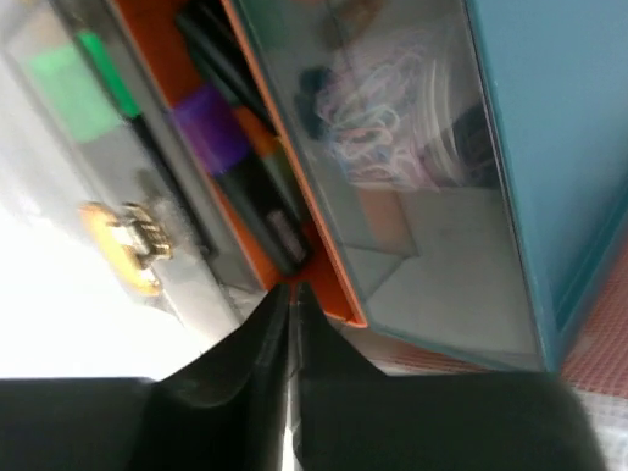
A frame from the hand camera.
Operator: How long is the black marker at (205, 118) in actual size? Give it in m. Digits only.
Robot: 0.10
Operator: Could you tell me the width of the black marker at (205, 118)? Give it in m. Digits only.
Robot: 0.02
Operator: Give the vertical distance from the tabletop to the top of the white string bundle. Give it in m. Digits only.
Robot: 0.22
